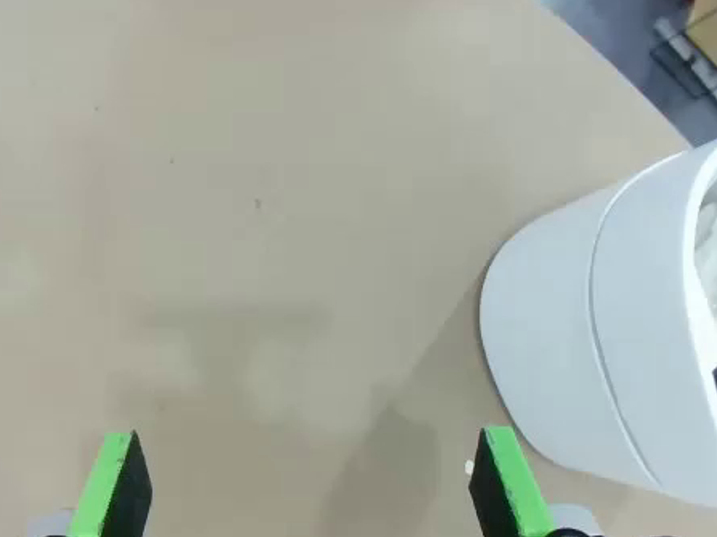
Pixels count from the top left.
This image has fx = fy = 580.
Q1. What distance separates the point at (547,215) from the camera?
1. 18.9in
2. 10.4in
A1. 2.

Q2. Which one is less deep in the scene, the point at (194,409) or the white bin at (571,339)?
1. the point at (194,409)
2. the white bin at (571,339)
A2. 2.

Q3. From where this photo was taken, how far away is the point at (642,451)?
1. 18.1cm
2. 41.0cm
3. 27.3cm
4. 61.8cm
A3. 1.

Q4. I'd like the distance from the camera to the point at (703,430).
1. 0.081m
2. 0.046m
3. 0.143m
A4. 3.

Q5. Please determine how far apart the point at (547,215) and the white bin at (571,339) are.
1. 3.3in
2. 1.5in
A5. 1.

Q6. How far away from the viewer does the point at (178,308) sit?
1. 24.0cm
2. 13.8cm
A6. 1.

